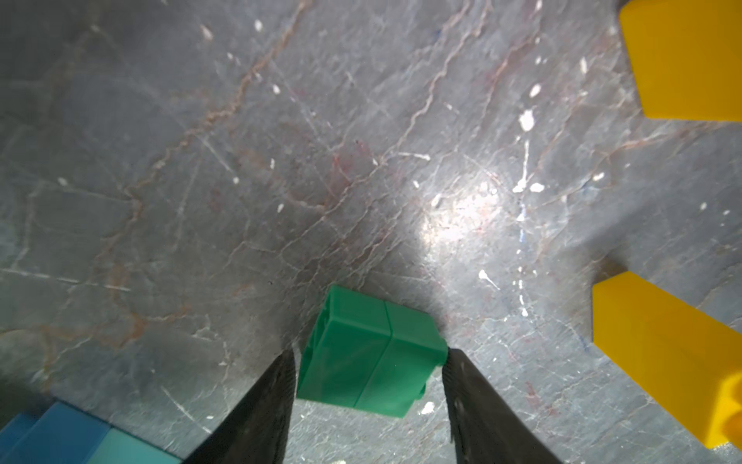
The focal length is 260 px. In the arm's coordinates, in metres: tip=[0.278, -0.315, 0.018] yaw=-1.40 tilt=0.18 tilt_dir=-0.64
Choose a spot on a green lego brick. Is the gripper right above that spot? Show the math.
Green lego brick: pixel (369, 353)
Going straight down, the gripper lands at: (370, 368)
Error right in the image ~ -0.003 m
Error up in the image ~ 0.021 m
Image right, in the arm's axes = (cos(yaw), sin(yaw)) = (cos(-1.40), sin(-1.40)) = (0.170, -0.985)
Image up, in the arm's axes = (-sin(yaw), cos(yaw)) = (0.985, 0.170)
Move = error right * image right + error up * image up = -0.003 * (0.170, -0.985) + 0.021 * (0.985, 0.170) = (0.020, 0.007) m
Target = tip + move = (0.278, -0.315) + (0.020, 0.007) = (0.298, -0.308) m
Length of the move = sqrt(0.020**2 + 0.007**2) = 0.021 m
Lined up (within 0.02 m)? 0.021 >= 0.02, so no
